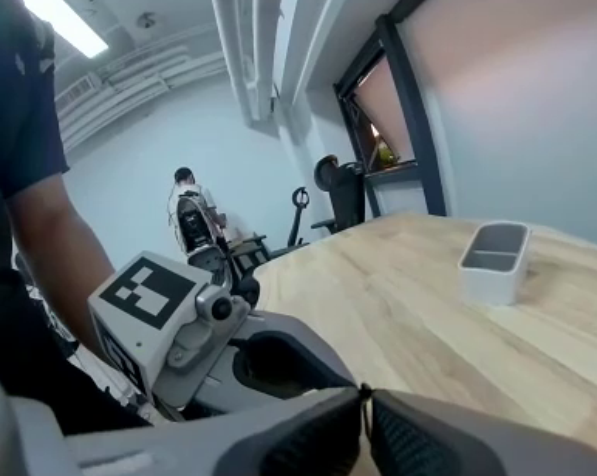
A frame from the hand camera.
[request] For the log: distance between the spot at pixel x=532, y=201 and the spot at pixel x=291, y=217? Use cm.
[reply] 259 cm
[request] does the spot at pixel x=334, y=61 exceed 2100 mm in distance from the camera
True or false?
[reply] false
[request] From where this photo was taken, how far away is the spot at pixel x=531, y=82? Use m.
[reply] 0.49 m
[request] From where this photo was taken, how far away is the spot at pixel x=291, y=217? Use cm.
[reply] 302 cm
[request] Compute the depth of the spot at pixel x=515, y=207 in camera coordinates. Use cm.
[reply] 74 cm
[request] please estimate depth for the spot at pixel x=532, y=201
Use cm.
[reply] 64 cm
